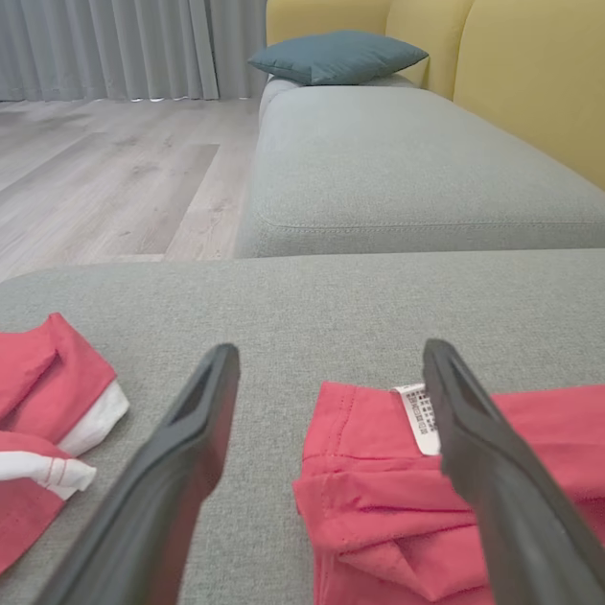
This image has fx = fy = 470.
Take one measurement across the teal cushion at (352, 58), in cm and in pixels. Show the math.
Real size ~ 64.0 cm
Edges: (251, 58), (425, 58)
Size in the image = 425 - 251 = 174 px
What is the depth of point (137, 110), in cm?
304.7
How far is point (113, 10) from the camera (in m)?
3.116
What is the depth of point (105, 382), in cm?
25.1
